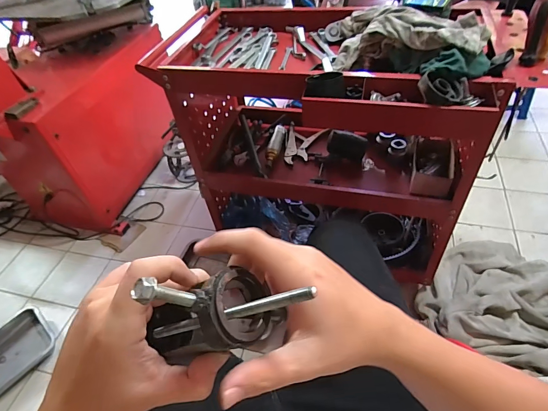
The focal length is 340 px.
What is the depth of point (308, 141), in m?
1.010
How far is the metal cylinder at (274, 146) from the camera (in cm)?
101.5
